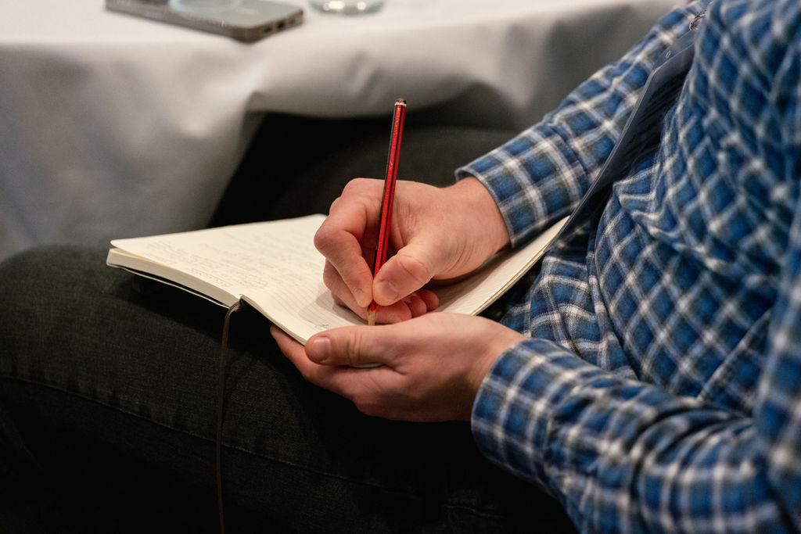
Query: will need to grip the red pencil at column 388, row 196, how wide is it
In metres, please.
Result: 0.006 m
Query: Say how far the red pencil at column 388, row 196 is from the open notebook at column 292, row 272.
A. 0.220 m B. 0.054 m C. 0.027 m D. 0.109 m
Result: D
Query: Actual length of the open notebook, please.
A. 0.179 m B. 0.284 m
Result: B
